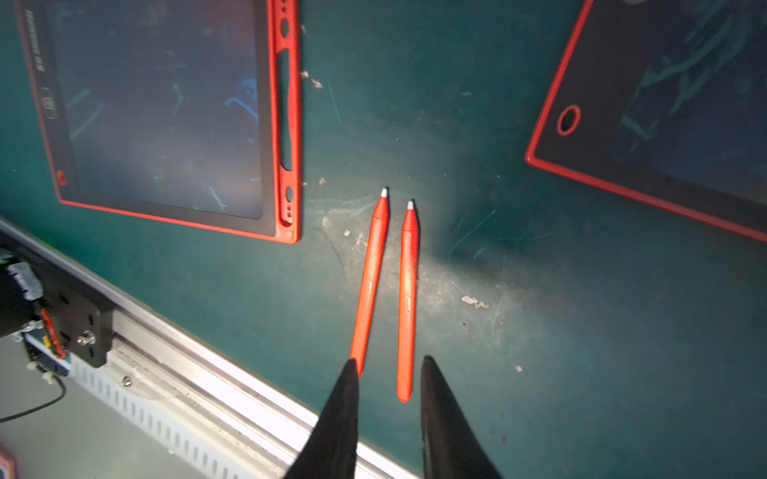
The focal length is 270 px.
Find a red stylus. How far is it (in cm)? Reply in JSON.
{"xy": [408, 260], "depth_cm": 15.0}
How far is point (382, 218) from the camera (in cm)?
14.9
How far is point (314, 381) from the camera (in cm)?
19.1
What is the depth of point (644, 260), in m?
0.122
